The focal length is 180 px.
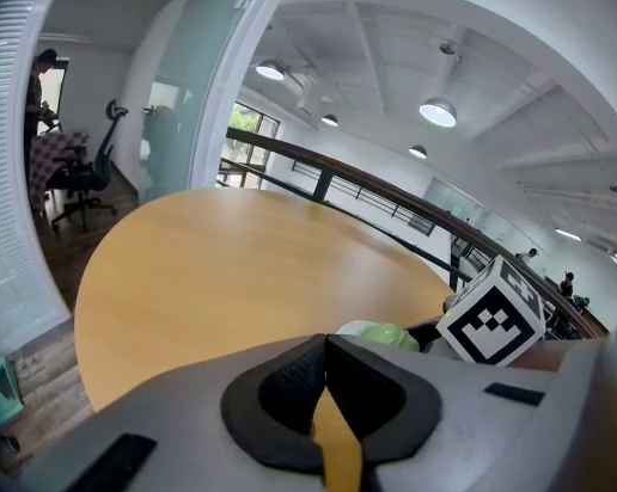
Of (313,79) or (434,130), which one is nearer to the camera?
(313,79)

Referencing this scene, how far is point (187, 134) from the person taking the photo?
880mm

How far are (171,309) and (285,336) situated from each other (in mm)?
154

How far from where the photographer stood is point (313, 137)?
599.3 centimetres

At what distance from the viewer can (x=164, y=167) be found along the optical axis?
105.2cm

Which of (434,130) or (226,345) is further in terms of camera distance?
(434,130)

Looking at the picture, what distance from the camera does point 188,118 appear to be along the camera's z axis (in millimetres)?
847

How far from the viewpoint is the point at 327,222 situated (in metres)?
0.684

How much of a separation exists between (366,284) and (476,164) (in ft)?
22.178

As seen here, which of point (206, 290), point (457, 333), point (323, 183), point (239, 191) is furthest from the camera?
point (323, 183)

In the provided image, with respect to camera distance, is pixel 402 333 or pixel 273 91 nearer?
pixel 402 333

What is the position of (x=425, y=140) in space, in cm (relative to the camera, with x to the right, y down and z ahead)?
(358.2, -335.1, 449.1)

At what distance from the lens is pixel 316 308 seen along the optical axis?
286mm

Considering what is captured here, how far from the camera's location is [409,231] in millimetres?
5166

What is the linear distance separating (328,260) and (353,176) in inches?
23.19

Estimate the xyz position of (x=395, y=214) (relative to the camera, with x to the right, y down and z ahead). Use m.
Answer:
(2.805, -1.043, 5.414)

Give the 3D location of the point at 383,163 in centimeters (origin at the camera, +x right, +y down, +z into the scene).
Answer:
(243.4, -277.4, 534.7)

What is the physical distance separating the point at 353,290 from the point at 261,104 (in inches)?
230.79

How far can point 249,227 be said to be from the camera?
45.3 centimetres

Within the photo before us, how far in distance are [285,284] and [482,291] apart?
27.8 cm

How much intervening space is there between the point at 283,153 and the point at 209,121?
1.558 ft

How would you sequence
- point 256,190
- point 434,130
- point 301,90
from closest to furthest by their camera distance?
point 256,190, point 301,90, point 434,130

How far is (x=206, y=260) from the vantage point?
30.0 cm
